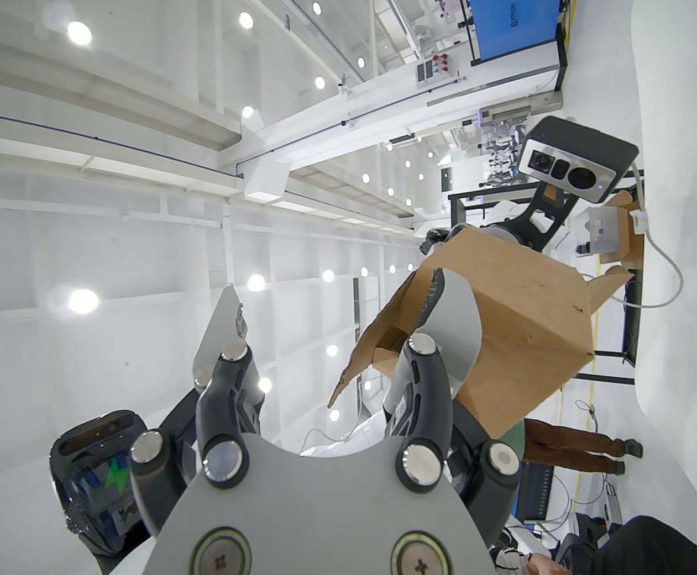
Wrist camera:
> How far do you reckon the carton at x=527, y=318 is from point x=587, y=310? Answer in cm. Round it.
About 4 cm.
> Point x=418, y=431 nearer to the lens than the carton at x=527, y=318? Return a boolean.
True
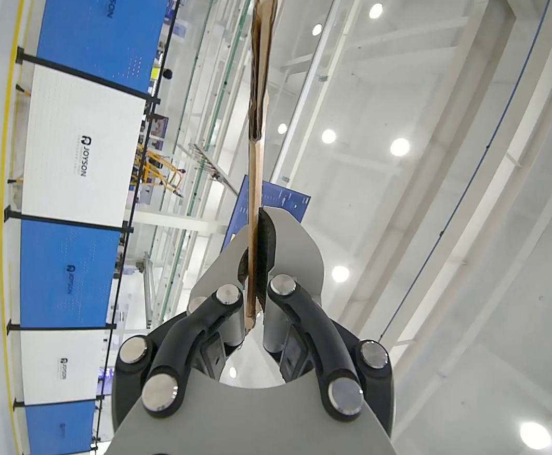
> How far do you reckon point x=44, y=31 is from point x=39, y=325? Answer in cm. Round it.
About 299 cm.
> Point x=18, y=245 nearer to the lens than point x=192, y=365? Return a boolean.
False
